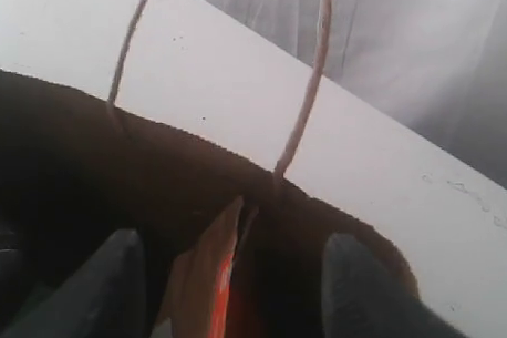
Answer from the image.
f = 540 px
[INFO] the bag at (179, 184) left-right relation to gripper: left
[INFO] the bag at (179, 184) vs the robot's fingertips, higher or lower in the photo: higher
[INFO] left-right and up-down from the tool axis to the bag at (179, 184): left: 2.0 cm / down: 3.1 cm
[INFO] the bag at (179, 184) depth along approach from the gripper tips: 10.7 cm
